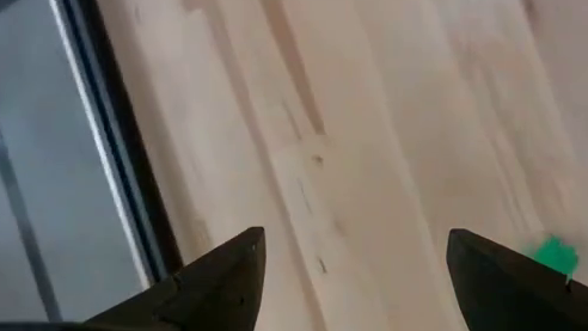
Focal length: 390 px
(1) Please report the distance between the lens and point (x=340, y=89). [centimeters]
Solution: 25.3
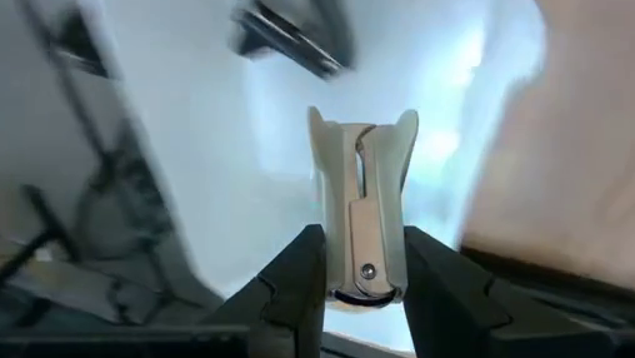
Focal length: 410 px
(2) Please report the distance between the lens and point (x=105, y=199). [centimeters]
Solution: 215.9
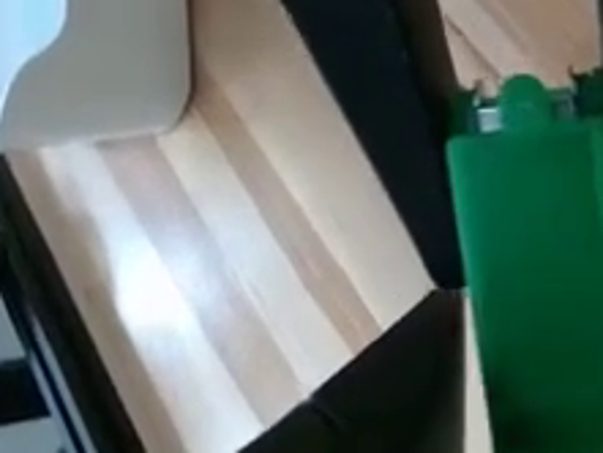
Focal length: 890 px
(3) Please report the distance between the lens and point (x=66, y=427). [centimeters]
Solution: 40.7
